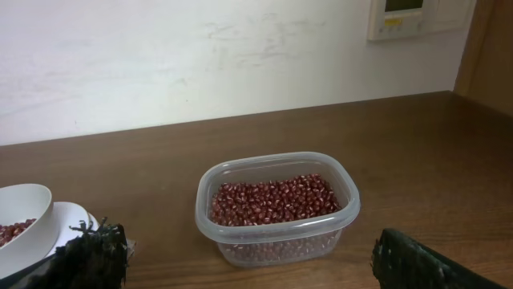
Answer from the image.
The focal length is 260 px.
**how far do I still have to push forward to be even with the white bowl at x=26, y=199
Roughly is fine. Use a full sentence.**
The remaining forward travel before the fingers are even with the white bowl at x=26, y=199 is 7 inches.

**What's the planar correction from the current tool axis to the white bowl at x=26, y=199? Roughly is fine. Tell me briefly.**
You'd move 10 inches left and 4 inches down.

